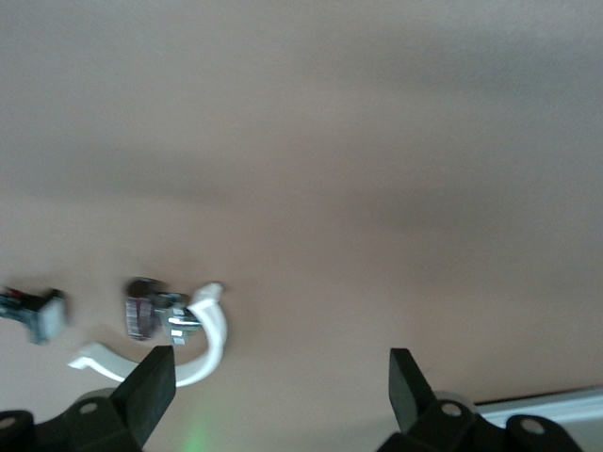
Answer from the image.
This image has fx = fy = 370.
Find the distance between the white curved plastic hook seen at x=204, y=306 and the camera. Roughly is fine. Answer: 14 inches.
